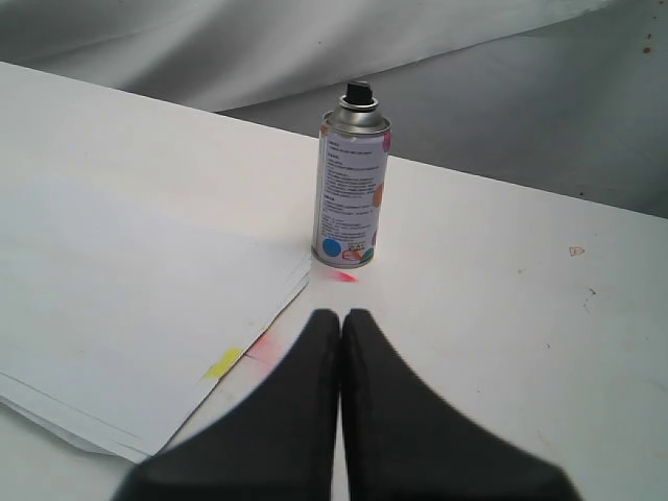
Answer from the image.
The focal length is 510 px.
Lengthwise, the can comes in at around 164 millimetres.
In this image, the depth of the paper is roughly 401 millimetres.
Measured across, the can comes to 57 millimetres.
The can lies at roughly 427 millimetres from the camera.
